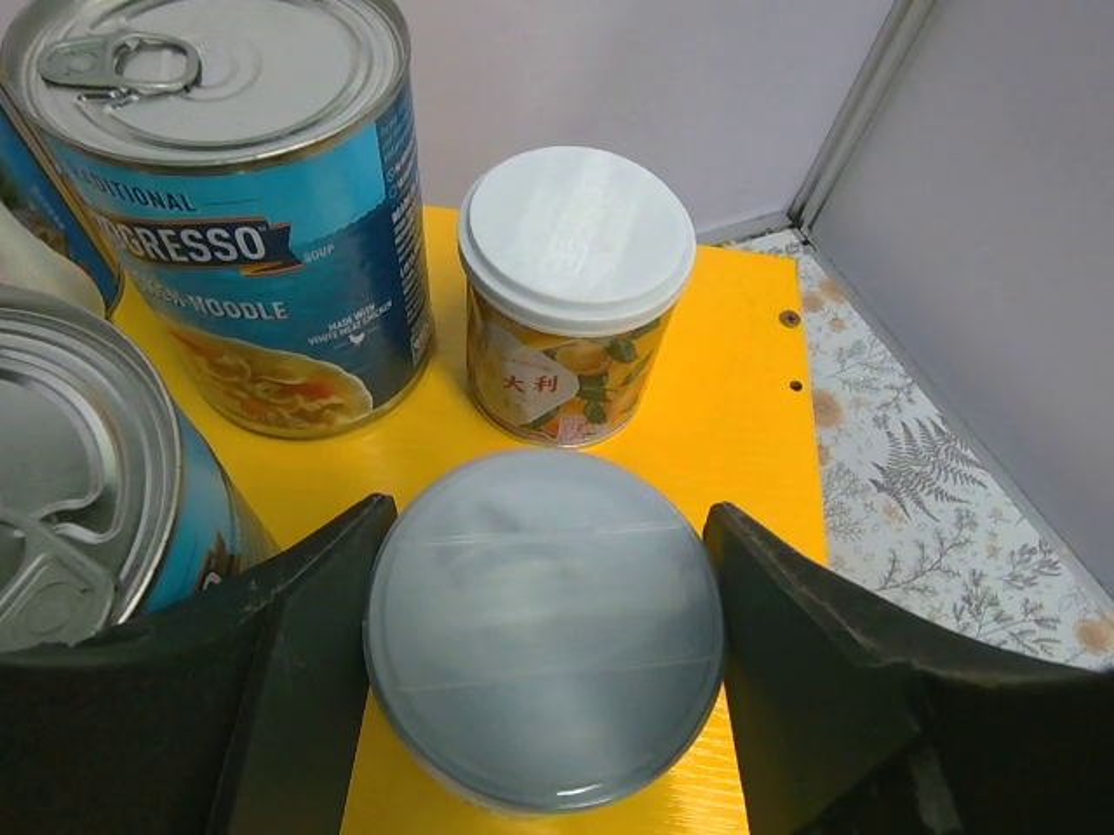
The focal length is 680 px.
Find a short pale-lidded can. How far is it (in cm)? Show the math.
Location: (578, 242)
Edges: (469, 296), (679, 296)
Apparent size = 679 - 469 = 210 px
Physical size ≈ 5.7 cm
Depth = focal length × physical size / apparent size = 680 × 5.7 / 210 = 18.5 cm
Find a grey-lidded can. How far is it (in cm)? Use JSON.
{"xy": [230, 138], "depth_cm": 13.9}
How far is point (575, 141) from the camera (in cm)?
60.5
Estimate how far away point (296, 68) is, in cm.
15.4
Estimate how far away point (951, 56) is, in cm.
61.9
